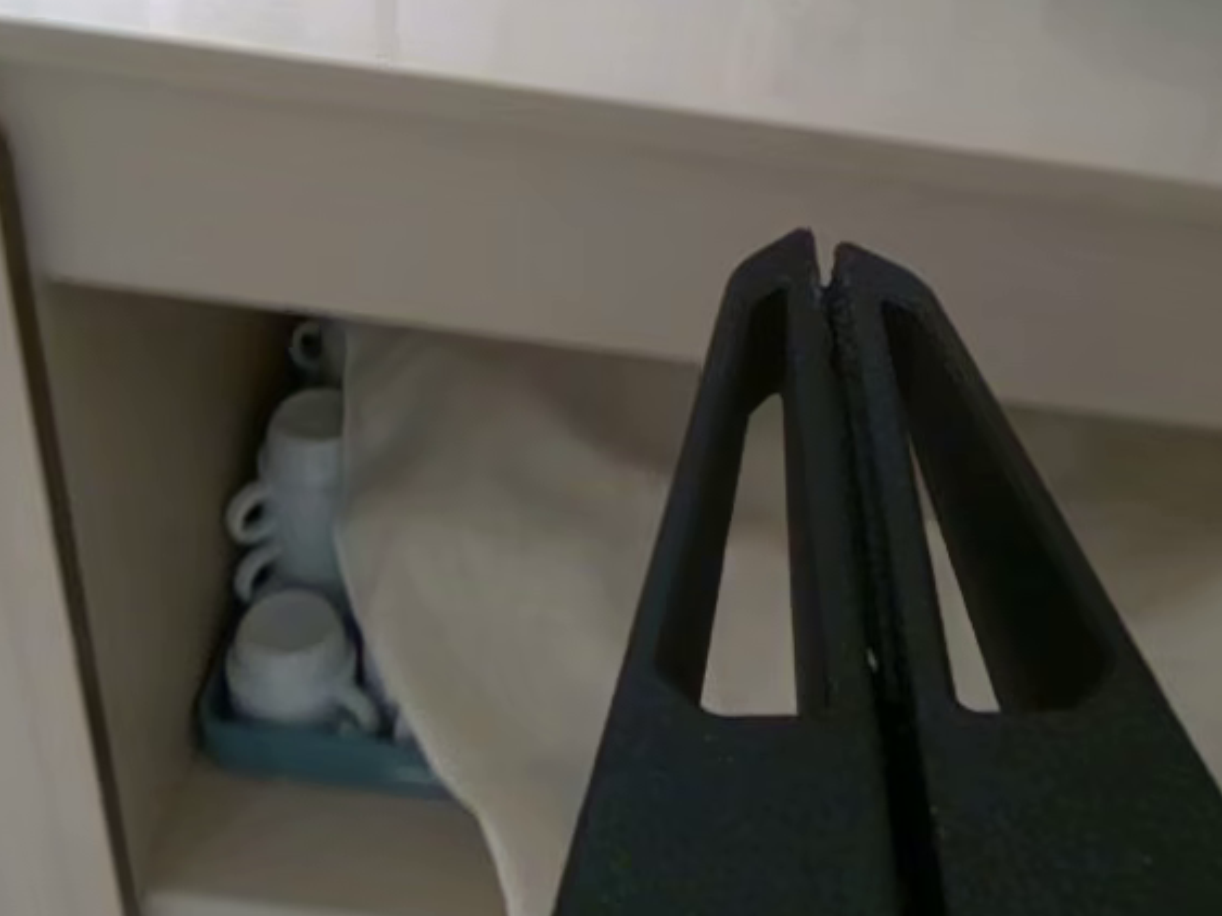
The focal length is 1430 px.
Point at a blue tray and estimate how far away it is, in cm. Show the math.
Pixel: (252, 749)
Edge pixels: (198, 711), (425, 798)
Apparent size = sqrt((425 - 198)**2 + (798 - 711)**2) = 243 px
Physical size ~ 13.8 cm
Distance = focal length * physical size / apparent size = 1430 * 13.8 / 243 = 81.2 cm
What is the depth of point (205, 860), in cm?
77.3
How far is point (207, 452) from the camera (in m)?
0.777
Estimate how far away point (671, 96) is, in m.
0.486
